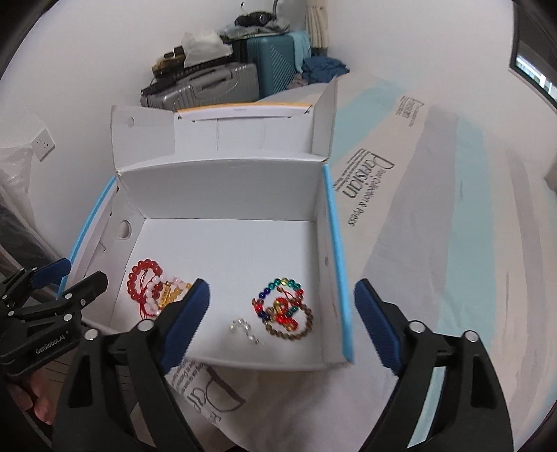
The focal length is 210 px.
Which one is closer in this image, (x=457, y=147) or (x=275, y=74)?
(x=457, y=147)

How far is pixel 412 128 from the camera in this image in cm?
61.4

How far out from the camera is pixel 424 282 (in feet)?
0.93

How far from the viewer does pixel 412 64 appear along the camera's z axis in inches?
26.65

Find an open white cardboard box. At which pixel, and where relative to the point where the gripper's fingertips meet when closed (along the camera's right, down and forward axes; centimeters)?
(223, 188), offset (-9.1, -9.3, 17.5)

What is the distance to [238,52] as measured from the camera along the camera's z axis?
687 mm

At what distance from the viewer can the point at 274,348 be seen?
0.23 m

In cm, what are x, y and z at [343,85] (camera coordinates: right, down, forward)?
(26.9, -64.5, 80.2)

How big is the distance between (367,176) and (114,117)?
1.683ft

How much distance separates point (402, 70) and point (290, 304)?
1.16 meters

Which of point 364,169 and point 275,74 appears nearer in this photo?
point 364,169

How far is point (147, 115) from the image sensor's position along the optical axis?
33.0 centimetres

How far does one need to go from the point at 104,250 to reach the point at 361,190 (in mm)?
476

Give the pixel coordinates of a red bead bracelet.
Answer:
(144, 275)

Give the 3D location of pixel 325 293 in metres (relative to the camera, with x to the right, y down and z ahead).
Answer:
(0.047, 0.077, 0.235)

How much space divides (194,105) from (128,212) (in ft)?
1.58

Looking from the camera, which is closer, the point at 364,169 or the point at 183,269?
the point at 183,269

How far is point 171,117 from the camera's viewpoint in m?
0.42

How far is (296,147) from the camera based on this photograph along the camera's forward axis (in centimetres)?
47.2
